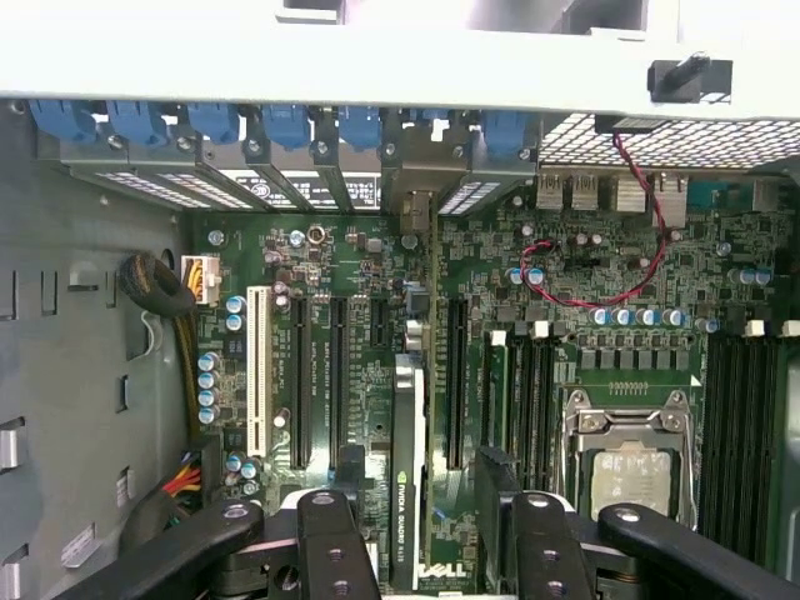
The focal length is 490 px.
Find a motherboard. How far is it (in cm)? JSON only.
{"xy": [415, 349], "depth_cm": 20.6}
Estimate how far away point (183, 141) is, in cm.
14.5
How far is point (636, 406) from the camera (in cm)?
26.7
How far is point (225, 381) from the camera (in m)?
0.257
